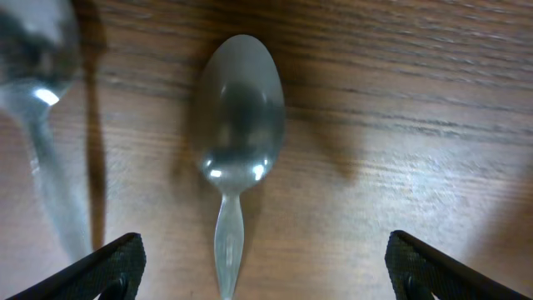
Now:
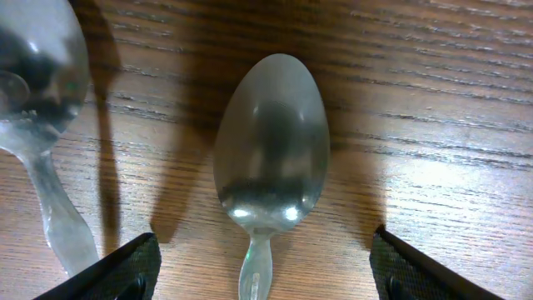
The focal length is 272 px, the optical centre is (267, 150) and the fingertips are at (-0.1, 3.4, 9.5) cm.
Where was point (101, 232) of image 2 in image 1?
[87, 201]
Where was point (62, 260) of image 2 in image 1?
[53, 223]
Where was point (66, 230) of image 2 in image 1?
[56, 194]
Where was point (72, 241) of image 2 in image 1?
[62, 205]
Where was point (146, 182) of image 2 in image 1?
[130, 152]
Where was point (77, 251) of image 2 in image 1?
[66, 215]
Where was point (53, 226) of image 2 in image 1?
[46, 187]
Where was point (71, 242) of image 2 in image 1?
[61, 206]
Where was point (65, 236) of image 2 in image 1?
[55, 199]
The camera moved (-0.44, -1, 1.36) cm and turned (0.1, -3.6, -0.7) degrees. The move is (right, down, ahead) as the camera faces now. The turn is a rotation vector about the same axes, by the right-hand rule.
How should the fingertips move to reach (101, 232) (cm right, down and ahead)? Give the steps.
Match in image 1: (87, 201)
Lens distortion: small
With the camera's turn undone = (87, 201) rotated by (-0.1, 3.6, 0.7) degrees = (110, 198)
Shift in y = 198 - 232 = -34 px
Pixels from centre = 198 - 150 = 48 px
Depth = (focal length · move down - pixels from centre · move ahead) / shift = (272 · (-1) - 48 · 1.36) / (-34) = (-272 - 65.28) / (-34) = -337.28 / (-34) = 9.9 cm
Right of the camera ≈ -6.2 cm
Down from the camera ≈ 3.0 cm
Offset = (right, down, depth) - fingertips = (-6.2, 3.0, 9.9) - (-0.1, 3.4, 9.5) = (-6.1, -0.4, 0.4) cm
Between the fingers? no
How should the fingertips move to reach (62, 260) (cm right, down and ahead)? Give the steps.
Match in image 1: (53, 223)
Lens distortion: small
With the camera's turn undone = (53, 223) rotated by (-0.1, 3.6, 0.7) degrees = (78, 218)
Shift in y = 218 - 260 = -42 px
Pixels from centre = 218 - 150 = 68 px
Depth = (focal length · move down - pixels from centre · move ahead) / shift = (272 · (-1) - 68 · 1.36) / (-42) = (-272 - 92.48) / (-42) = -364.48 / (-42) = 8.7 cm
Right of the camera = (x - centre x) · depth / focal length = (62 - 267) · 8.7 / 272 = -6.6 cm
Down from the camera = (y - centre y) · depth / focal length = (260 - 150) · 8.7 / 272 = 3.5 cm
Offset = (right, down, depth) - fingertips = (-6.6, 3.5, 8.7) - (-0.1, 3.4, 9.5) = (-6.5, 0.1, -0.8) cm
Between the fingers? no
